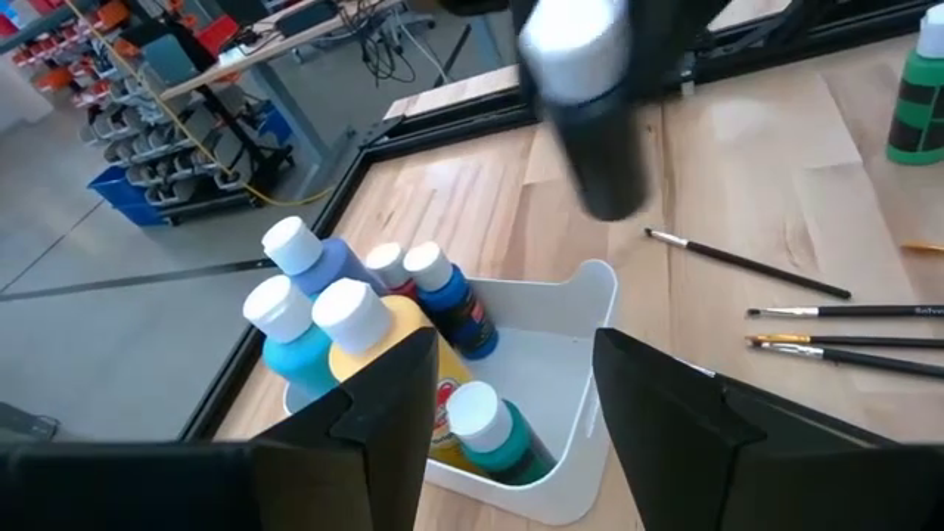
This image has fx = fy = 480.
The axial distance from the jaws to the white cap @ <351, 316> is 0.080 m.
The side of the gripper that the white cap @ <351, 316> is on is the left.
Distance from the claw tips to the bottle @ <450, 303> is estimated at 0.212 m.
